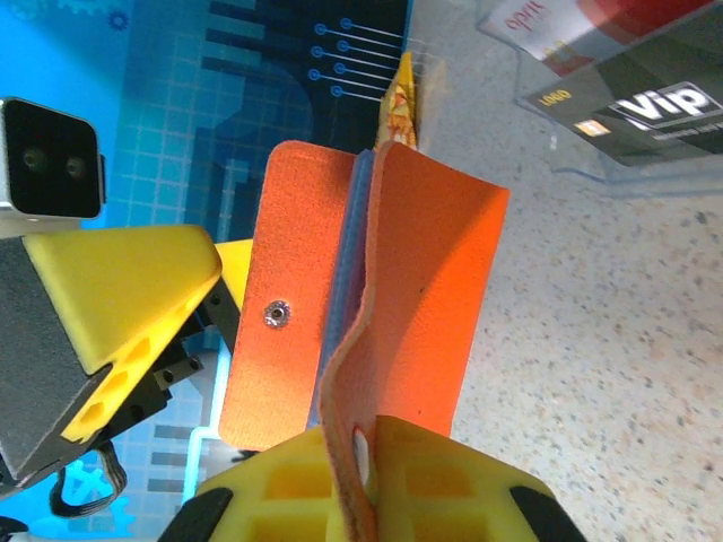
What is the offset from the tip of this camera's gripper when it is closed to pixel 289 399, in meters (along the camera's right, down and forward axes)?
(-0.022, 0.000, 0.031)

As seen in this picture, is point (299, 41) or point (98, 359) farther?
point (299, 41)

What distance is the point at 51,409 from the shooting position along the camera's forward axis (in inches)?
3.85

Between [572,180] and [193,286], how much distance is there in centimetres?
19.2

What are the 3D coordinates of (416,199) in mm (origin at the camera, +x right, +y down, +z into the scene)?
(15, -21, 121)

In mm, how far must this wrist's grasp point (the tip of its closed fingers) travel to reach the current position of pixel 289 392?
38

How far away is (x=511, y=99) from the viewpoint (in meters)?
0.30

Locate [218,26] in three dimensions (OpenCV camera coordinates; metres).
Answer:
(-0.223, -0.384, 0.676)

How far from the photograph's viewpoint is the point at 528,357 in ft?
0.78

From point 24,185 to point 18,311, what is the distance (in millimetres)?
89

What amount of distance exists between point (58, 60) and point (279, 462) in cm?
79.4

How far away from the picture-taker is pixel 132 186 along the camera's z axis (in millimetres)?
665

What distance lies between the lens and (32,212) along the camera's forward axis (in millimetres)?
162

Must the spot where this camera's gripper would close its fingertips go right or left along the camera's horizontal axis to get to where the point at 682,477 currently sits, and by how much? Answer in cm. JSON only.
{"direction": "right", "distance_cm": 10.3}

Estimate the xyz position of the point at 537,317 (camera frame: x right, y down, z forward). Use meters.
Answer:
(0.093, 0.023, 0.235)

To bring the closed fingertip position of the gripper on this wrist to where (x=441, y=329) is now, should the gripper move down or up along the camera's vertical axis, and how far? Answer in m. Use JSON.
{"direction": "up", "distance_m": 0.018}

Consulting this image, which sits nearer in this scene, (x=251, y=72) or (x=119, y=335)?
(x=119, y=335)

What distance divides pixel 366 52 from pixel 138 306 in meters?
0.72

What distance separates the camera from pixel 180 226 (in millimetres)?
112

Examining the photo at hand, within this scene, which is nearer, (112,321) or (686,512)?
(112,321)

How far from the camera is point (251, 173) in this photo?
69.5cm

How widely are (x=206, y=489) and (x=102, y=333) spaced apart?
51 millimetres

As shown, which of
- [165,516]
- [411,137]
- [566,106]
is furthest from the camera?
[165,516]

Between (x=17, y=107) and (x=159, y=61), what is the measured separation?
599 mm

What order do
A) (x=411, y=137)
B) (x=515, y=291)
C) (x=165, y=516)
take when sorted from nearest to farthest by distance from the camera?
1. (x=515, y=291)
2. (x=411, y=137)
3. (x=165, y=516)

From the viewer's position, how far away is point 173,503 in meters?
0.65

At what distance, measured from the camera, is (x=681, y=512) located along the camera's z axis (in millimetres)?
141
